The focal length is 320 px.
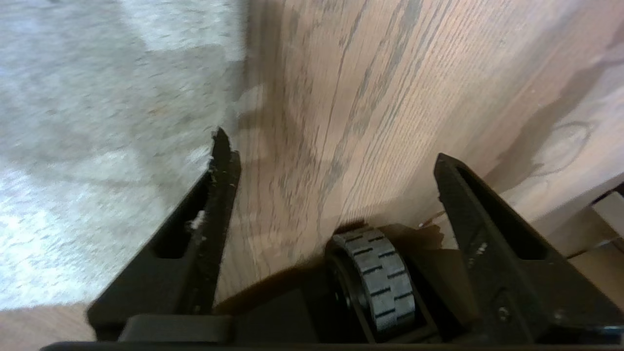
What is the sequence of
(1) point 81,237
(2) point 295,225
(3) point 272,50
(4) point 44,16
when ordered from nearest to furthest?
(4) point 44,16 < (3) point 272,50 < (1) point 81,237 < (2) point 295,225

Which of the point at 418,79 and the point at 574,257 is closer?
the point at 418,79

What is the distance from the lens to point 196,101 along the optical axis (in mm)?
208

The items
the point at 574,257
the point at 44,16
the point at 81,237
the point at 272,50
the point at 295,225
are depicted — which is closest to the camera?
the point at 44,16

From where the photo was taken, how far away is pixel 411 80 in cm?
25.6

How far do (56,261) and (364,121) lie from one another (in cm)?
29.5

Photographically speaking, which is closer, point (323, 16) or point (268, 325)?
point (323, 16)

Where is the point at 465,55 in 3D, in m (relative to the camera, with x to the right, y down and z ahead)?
(0.122, -0.099, 0.254)

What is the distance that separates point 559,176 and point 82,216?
0.67 metres

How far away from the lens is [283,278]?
45.5 cm

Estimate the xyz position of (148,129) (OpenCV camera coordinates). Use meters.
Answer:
(-0.109, -0.034, 0.213)

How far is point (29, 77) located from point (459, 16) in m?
0.27

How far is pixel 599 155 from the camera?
52.6 cm

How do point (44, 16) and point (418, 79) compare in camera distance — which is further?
point (418, 79)

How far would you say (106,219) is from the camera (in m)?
0.26

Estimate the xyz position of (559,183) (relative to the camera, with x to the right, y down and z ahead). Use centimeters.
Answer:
(44.3, 0.7, 56.7)

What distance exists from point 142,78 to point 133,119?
1.25 inches

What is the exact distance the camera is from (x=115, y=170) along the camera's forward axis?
0.760 feet

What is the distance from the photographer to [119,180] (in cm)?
23.9

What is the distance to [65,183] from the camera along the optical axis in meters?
0.23

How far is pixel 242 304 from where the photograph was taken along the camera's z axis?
46.6 cm

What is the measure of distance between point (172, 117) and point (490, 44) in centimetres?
24.8

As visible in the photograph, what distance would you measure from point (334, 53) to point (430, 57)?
8.1 cm
